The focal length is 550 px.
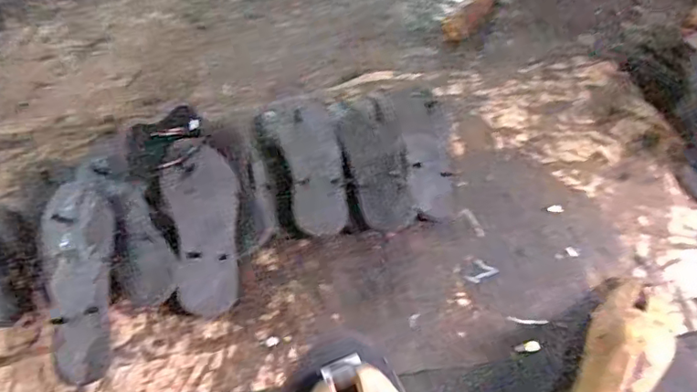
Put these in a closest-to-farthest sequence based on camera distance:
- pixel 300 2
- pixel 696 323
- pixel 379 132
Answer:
pixel 696 323 < pixel 379 132 < pixel 300 2

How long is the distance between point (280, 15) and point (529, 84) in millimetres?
531

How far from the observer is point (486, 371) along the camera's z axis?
1.992ft

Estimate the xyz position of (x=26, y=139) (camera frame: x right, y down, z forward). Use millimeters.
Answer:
(-533, -94, 927)

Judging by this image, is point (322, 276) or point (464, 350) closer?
point (464, 350)

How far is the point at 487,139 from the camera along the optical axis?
32.20 inches

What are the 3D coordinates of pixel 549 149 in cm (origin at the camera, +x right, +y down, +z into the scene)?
(30.0, -6.9, 80.5)

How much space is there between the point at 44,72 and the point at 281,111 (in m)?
0.53

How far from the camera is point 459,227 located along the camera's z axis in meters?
0.73

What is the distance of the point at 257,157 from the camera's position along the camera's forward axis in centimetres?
78.5

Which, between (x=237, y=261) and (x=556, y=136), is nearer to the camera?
(x=237, y=261)

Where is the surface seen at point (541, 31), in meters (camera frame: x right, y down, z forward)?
(0.348, -0.295, 0.977)

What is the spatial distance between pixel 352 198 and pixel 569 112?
1.259ft

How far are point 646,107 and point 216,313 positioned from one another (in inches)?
27.36

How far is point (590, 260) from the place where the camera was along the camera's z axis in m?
0.68

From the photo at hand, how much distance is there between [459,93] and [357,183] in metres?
0.28

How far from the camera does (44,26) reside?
114.3cm

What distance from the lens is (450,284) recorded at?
2.225 feet

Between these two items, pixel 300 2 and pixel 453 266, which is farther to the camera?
pixel 300 2

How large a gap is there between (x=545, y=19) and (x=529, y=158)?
0.33m

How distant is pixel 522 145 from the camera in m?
0.82

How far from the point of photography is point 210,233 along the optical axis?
0.70 m

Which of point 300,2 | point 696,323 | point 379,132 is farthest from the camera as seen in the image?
point 300,2
